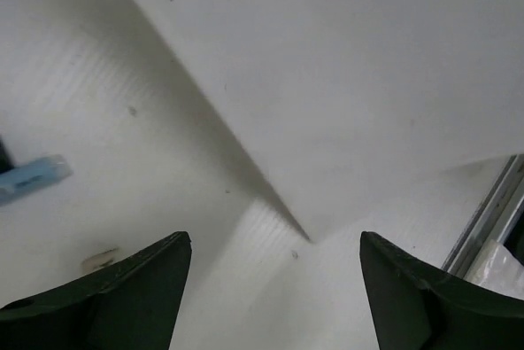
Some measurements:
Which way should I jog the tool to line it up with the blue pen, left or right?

left

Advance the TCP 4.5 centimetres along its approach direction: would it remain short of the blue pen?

nope

